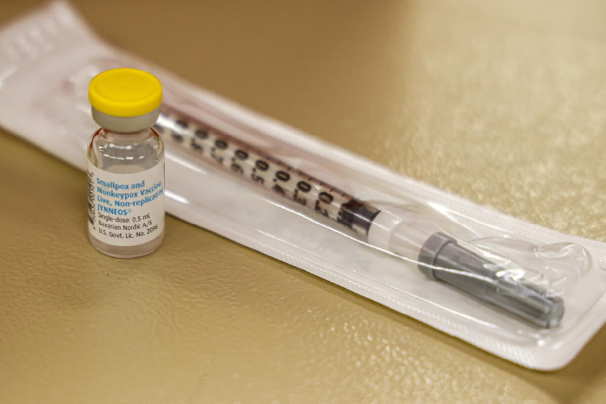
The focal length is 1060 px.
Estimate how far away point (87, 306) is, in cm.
22.1
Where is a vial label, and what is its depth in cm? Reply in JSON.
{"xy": [126, 205], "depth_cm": 21.9}
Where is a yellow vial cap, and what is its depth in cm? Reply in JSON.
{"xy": [125, 92], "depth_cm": 21.0}
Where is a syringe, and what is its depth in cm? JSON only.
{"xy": [366, 221], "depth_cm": 23.3}
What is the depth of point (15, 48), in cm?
27.1
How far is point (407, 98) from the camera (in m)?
0.294
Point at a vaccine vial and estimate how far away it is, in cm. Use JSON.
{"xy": [125, 165], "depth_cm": 22.4}
